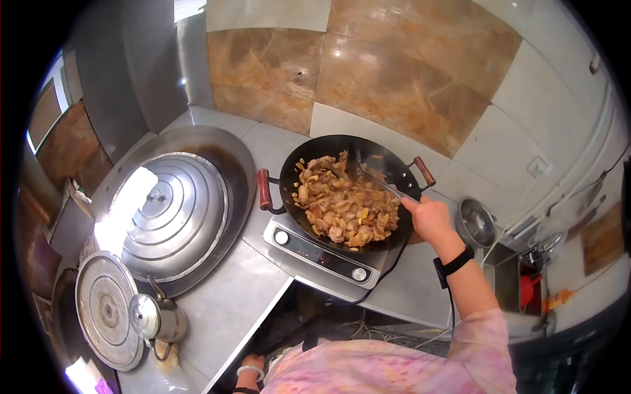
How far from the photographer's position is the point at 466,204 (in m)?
0.759

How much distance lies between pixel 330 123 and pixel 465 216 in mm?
736

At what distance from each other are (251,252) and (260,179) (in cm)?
23.8

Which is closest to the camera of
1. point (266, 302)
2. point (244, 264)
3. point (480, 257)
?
point (266, 302)

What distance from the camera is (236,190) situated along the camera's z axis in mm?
801

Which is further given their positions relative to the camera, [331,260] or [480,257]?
[480,257]

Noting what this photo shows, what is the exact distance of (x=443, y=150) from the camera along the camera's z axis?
676 mm

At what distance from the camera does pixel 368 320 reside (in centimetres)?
112.2

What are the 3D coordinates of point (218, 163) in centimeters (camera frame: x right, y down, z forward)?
(-54.0, -22.1, 87.4)

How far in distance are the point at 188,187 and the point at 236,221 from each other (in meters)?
0.278

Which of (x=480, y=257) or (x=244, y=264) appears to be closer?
(x=244, y=264)

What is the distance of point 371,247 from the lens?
51.8 cm

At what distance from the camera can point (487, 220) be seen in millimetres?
749

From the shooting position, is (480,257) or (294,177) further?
(480,257)

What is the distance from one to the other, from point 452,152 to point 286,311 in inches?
48.53

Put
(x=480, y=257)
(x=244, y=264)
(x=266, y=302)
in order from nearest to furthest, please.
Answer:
(x=266, y=302), (x=244, y=264), (x=480, y=257)

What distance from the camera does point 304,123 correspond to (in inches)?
32.67

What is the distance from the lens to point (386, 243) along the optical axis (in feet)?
1.727

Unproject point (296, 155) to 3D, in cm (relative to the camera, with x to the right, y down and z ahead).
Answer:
(-9.3, -15.1, 57.0)

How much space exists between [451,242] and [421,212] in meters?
0.083

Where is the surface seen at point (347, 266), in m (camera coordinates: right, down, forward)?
(0.051, 0.153, 0.517)

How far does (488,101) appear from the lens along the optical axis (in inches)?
17.74

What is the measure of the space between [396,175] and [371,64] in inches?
15.84
